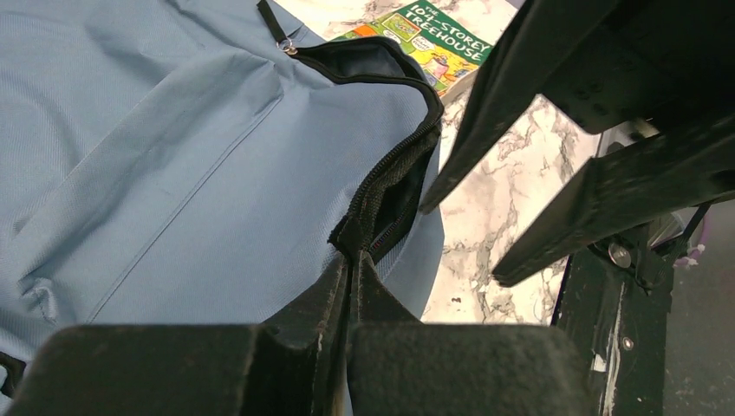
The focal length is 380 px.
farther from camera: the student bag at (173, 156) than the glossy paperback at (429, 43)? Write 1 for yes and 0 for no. 0
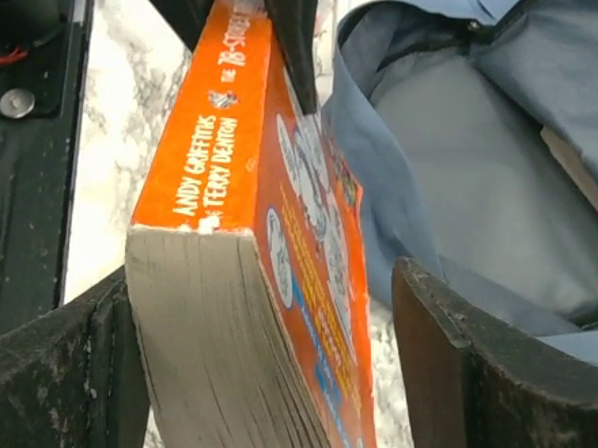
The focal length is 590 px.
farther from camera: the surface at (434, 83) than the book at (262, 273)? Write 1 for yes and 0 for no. 1
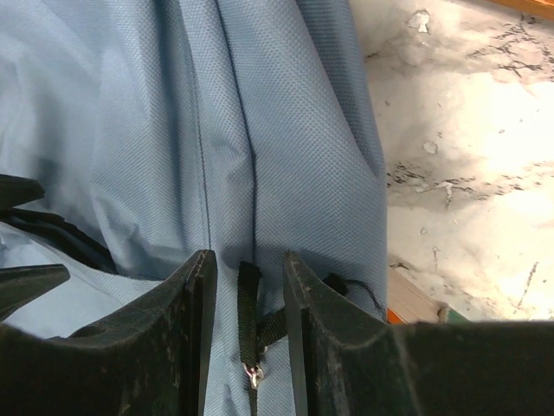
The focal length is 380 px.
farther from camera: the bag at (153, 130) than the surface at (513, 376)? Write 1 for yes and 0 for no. 1
